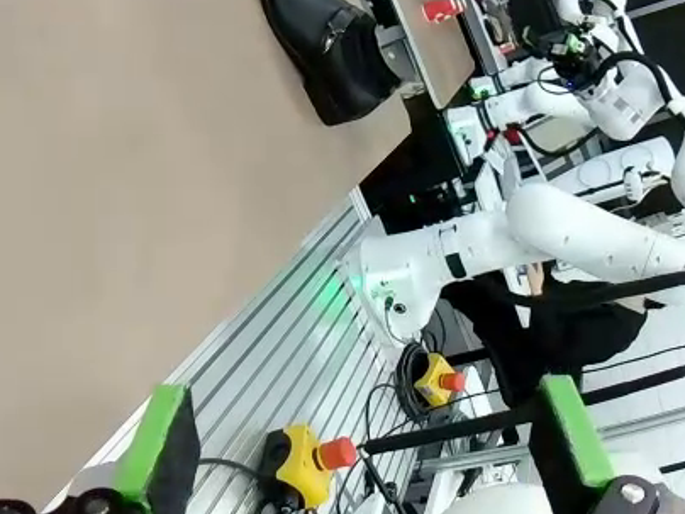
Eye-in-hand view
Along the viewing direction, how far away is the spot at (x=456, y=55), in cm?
253.5 cm
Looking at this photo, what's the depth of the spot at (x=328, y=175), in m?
0.794 m
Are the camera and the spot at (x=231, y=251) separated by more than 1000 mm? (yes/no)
No
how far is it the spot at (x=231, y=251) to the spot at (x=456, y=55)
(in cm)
223.6 cm
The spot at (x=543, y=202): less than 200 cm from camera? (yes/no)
Yes
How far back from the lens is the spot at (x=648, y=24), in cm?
361.4 cm
